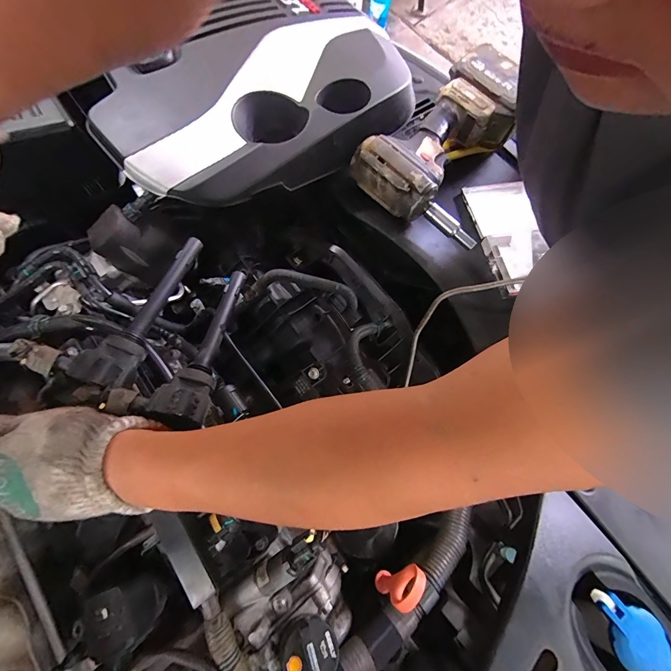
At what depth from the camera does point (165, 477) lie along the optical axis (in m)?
0.231

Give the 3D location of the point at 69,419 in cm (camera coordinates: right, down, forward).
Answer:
(-20.5, 6.5, 26.0)

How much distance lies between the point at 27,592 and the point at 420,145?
2.114ft

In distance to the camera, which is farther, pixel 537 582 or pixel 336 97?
pixel 336 97

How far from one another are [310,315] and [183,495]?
0.812ft

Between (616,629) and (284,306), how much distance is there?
0.469 metres

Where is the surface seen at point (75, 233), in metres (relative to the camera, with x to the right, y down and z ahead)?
(-0.358, -0.141, 0.466)

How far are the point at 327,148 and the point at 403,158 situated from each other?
97 mm

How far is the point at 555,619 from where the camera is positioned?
11.53 inches

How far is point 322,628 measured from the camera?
0.282 m

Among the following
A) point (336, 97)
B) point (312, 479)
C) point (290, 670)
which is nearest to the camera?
point (312, 479)

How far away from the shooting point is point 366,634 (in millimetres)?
318

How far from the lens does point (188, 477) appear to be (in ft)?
0.747

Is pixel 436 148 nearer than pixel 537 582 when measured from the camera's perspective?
No

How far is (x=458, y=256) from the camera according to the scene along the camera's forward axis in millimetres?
479

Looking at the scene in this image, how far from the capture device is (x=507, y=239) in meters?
0.489

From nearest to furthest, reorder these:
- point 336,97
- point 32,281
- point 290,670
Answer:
1. point 290,670
2. point 32,281
3. point 336,97

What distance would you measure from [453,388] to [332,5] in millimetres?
683

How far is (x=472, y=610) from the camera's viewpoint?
487 millimetres

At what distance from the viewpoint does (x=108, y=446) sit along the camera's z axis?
0.251 meters

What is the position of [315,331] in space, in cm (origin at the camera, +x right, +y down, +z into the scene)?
(-2.5, -0.5, 42.2)

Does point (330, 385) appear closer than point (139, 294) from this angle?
Yes

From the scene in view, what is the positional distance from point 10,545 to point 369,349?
0.415 metres
